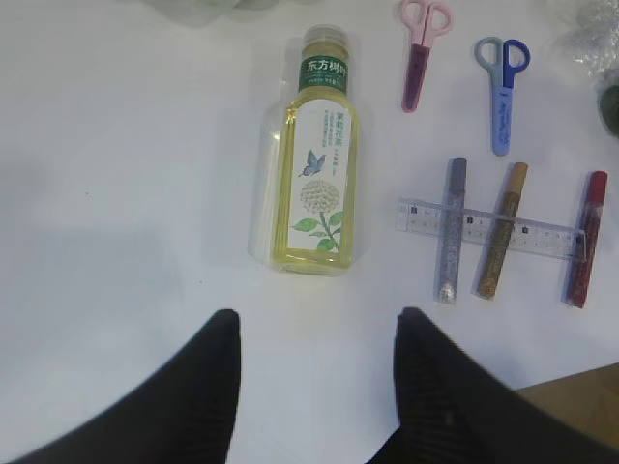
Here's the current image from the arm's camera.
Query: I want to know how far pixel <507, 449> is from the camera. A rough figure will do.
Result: 64 millimetres
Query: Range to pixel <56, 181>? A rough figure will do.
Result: 379 millimetres
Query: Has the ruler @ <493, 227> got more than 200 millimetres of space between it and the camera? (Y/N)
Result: Y
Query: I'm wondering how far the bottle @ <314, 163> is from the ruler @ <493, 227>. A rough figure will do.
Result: 176 millimetres
